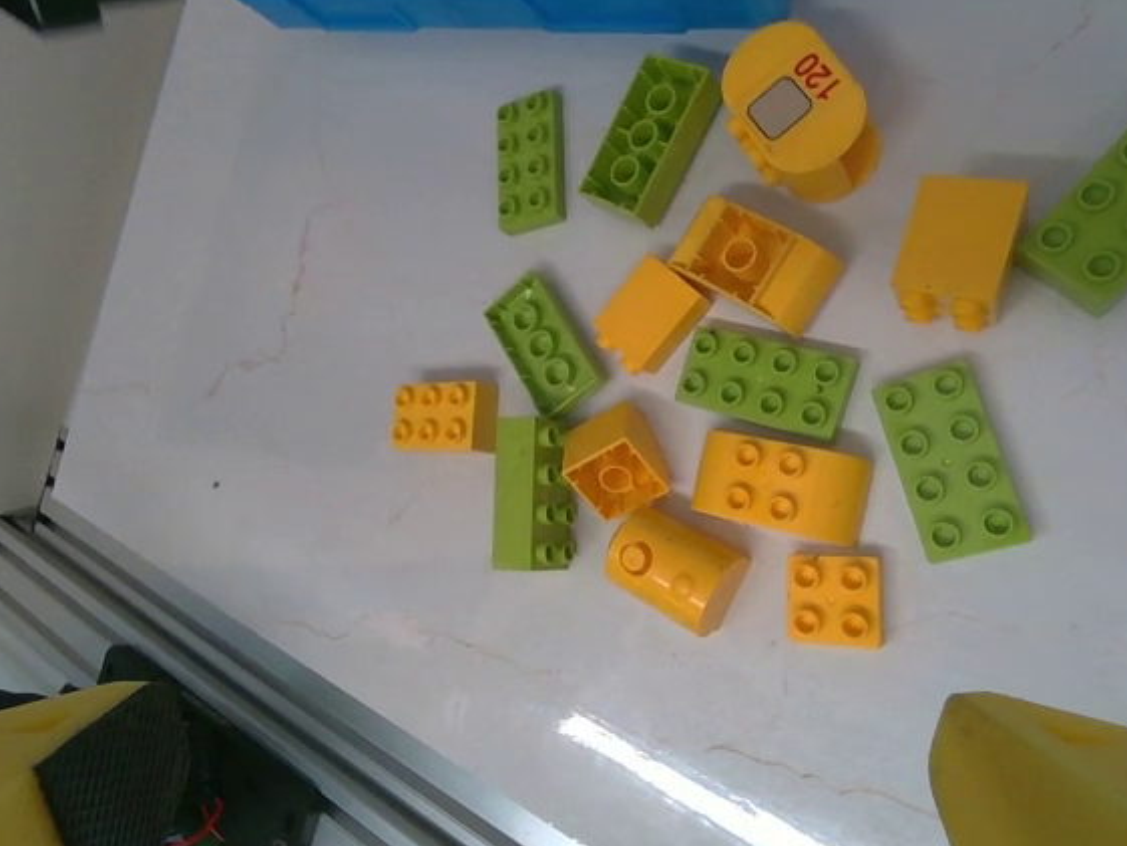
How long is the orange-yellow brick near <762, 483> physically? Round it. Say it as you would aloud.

six centimetres

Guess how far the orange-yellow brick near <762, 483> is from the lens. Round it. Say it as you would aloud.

twenty-nine centimetres

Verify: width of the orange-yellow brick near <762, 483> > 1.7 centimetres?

yes

